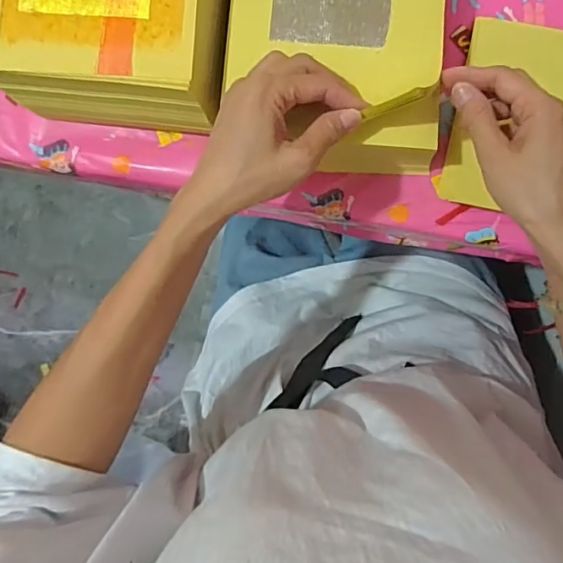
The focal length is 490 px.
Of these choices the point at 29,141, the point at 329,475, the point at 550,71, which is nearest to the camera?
the point at 329,475

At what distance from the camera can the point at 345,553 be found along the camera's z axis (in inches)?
9.34

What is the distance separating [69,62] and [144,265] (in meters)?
0.157

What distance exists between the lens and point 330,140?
319 millimetres

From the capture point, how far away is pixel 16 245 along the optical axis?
1.316 m

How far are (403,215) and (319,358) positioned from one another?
0.534ft

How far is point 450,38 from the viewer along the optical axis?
391mm

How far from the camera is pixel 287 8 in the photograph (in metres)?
0.348

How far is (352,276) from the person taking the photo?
60.7 centimetres

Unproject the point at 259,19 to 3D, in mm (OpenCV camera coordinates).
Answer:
(-17, -199, 351)

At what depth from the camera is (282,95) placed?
29.6cm

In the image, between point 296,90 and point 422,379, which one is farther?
point 422,379

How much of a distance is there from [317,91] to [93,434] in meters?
0.259

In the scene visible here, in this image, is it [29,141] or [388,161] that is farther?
[29,141]

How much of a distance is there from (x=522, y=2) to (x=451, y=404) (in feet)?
1.134

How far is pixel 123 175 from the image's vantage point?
0.451 metres

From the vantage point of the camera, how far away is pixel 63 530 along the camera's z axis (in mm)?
330

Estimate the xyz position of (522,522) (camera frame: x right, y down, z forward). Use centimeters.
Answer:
(11.4, 11.0, 24.0)

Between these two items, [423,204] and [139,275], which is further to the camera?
[423,204]

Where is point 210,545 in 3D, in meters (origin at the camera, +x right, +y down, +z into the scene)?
(-0.029, 0.115, 0.255)

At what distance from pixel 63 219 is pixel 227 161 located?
3.635 ft

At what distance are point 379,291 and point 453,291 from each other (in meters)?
0.085

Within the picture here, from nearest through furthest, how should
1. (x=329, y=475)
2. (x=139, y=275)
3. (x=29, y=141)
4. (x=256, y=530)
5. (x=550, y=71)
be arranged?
1. (x=256, y=530)
2. (x=329, y=475)
3. (x=139, y=275)
4. (x=550, y=71)
5. (x=29, y=141)
